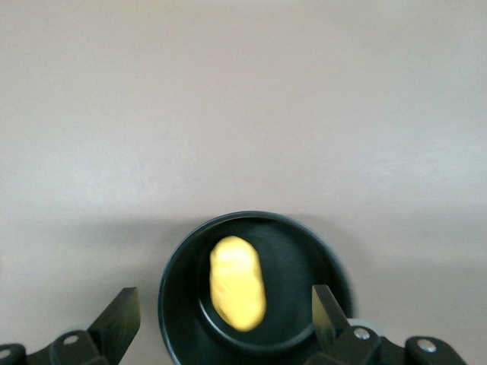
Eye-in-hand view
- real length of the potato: 9.4 cm.
